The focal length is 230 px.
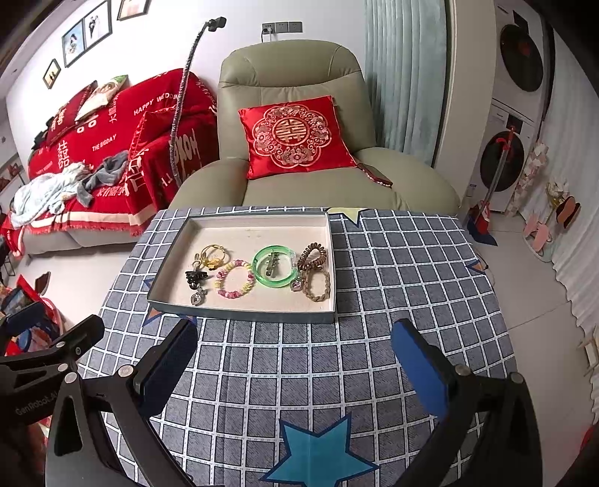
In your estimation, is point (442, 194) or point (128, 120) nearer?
point (442, 194)

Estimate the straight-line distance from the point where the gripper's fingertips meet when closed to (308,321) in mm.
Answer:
185

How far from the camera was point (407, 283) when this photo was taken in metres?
0.346

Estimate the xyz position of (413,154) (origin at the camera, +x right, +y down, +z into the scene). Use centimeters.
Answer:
(54.0, -45.5, 85.9)

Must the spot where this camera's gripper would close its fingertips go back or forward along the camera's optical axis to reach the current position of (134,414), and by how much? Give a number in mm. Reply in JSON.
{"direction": "back", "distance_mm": 83}

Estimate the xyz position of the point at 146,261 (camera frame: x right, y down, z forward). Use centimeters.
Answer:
(-30.9, 1.2, 41.5)

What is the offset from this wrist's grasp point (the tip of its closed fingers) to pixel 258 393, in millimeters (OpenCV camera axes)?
(-45, 135, 119)

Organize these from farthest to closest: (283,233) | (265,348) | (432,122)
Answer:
(432,122) > (283,233) > (265,348)

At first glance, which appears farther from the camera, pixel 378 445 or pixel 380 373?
pixel 380 373

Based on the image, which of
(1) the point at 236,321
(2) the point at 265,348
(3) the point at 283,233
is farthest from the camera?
(3) the point at 283,233

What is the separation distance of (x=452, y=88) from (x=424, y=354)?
1049 mm

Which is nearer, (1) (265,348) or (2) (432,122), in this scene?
(1) (265,348)

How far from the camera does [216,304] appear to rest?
0.337m

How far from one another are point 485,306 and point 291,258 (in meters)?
0.360

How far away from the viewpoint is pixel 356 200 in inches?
25.44

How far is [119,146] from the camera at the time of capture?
1125mm

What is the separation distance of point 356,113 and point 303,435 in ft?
3.831

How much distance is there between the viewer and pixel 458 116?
0.658 meters

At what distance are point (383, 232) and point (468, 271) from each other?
193 mm

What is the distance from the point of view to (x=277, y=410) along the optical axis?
23.3 centimetres

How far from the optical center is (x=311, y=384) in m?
0.255

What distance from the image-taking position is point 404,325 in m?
0.096

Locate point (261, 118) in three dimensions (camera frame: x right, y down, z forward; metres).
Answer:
(-0.128, -0.559, 0.815)

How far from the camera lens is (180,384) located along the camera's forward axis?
0.827 feet

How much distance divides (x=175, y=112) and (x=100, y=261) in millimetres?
1216

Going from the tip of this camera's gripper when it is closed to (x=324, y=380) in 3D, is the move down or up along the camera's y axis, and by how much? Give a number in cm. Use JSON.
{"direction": "down", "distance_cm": 12.0}

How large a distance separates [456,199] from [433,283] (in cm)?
46.3
